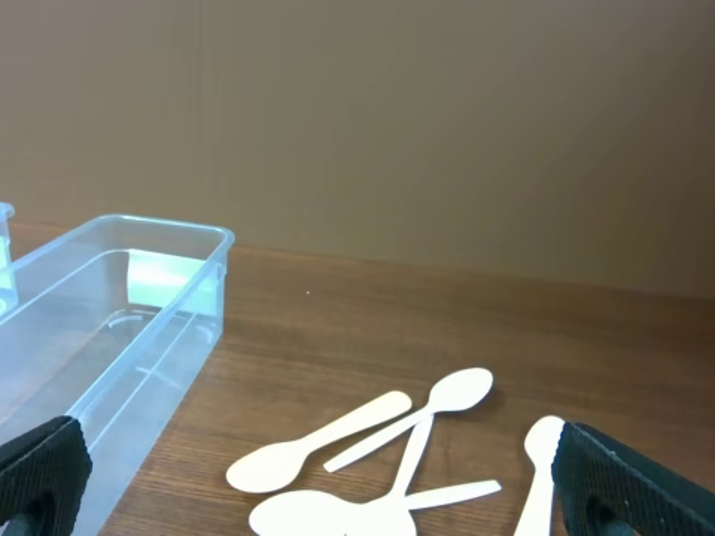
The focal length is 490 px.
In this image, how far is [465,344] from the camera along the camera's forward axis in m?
0.483

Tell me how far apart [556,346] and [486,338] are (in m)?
0.071

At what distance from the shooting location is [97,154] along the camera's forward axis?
58.9 centimetres

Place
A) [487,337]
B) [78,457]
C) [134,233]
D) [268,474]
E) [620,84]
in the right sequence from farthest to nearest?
[620,84] > [487,337] > [134,233] > [268,474] > [78,457]

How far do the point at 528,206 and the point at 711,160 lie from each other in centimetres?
20.0

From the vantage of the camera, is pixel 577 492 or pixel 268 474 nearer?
pixel 577 492

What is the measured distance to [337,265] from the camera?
61.3 centimetres

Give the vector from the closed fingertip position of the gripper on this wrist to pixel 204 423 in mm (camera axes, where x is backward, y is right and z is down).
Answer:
(-249, -104, 79)

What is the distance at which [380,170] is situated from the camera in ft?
1.931

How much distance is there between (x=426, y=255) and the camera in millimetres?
636

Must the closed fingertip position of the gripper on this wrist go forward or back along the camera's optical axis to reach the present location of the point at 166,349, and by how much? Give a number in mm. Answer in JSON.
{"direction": "forward", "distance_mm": 222}

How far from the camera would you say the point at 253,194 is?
1.993 feet

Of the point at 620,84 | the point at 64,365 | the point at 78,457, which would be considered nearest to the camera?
the point at 78,457

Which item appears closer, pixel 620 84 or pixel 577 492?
pixel 577 492

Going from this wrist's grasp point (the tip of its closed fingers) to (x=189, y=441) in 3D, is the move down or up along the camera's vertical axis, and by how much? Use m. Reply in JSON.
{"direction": "down", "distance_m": 0.086}

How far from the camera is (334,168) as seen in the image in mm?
589

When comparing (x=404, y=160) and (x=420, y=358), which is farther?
(x=404, y=160)

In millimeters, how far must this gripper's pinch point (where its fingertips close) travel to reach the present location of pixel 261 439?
266

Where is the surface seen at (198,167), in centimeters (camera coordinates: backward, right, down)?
(-59.3, -20.0, -12.7)

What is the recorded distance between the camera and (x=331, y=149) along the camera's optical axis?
0.579 meters

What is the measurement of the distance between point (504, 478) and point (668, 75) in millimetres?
461

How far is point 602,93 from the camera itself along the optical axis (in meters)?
0.543

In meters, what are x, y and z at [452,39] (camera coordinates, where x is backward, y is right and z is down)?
(-0.522, 0.100, -0.244)

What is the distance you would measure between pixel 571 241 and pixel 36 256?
577 mm

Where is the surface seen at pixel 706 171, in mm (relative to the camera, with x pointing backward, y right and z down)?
(-578, 396, -110)

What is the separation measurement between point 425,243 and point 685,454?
1.122 feet

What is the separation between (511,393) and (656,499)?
1.210 ft
